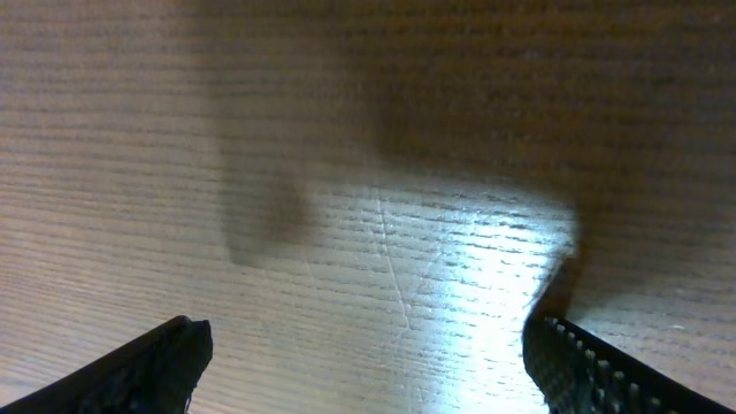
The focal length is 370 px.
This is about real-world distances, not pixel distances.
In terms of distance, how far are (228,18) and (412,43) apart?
0.122ft

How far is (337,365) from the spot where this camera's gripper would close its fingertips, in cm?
3.6

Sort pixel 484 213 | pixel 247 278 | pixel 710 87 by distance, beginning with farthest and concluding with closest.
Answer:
1. pixel 247 278
2. pixel 484 213
3. pixel 710 87

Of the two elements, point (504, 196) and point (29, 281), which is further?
point (29, 281)

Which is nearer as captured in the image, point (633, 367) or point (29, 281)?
point (633, 367)

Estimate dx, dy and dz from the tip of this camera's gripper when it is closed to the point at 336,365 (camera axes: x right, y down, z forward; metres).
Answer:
(-0.011, 0.019, 0.029)

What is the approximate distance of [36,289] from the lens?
5.79 inches

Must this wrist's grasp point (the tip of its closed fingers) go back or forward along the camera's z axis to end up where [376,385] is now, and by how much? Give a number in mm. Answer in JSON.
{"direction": "forward", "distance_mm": 29}

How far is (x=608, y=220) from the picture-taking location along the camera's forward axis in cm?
7.6

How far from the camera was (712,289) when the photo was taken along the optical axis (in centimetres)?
7.8

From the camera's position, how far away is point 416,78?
0.071 meters

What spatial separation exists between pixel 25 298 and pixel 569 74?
208 mm

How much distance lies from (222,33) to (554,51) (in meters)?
0.063

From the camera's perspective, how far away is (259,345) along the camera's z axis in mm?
129

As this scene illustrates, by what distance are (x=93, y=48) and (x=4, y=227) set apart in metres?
0.091

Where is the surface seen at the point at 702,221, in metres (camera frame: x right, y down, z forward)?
(0.064, 0.003, 0.071)

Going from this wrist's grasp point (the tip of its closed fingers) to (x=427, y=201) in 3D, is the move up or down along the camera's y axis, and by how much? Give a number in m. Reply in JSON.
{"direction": "up", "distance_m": 0.035}

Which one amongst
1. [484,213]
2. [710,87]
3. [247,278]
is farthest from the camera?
[247,278]

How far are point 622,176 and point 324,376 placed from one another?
4.26 inches

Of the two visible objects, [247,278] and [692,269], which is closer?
[692,269]

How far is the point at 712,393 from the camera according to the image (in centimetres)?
9.2

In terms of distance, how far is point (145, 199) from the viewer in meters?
0.106

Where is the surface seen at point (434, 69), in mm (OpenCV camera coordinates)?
(12, -26, 69)

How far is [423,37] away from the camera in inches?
2.63

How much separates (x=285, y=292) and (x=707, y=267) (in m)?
0.102

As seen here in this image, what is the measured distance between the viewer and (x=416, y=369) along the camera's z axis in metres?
0.115

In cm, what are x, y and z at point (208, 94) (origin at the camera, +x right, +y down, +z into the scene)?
(-3.7, -2.5, 8.4)
